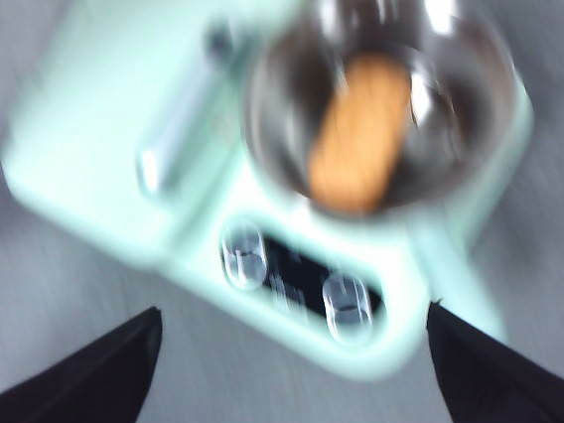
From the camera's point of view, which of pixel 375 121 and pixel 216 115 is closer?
pixel 375 121

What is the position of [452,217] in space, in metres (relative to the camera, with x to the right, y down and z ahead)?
(0.101, 0.004, 0.263)

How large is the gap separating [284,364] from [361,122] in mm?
229

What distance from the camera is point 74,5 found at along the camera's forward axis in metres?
0.459

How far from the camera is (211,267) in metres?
0.351

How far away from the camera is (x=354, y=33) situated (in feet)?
0.848

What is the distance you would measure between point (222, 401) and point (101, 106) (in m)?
0.264

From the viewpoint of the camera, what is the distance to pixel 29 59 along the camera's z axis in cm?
46.4

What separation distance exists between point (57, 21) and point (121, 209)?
9.94 inches

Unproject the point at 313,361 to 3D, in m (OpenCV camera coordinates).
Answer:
(0.027, 0.128, 0.381)

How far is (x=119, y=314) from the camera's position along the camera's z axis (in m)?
0.419

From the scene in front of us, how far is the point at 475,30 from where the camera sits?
237mm

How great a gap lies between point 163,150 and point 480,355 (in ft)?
0.805

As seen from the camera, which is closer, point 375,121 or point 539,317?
point 375,121

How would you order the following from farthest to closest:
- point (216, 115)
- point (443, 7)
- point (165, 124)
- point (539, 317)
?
1. point (539, 317)
2. point (216, 115)
3. point (165, 124)
4. point (443, 7)

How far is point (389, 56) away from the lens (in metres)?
0.259

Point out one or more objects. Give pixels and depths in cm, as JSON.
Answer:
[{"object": "orange-brown potato", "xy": [357, 136], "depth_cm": 25.3}]

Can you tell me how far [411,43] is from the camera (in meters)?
0.251
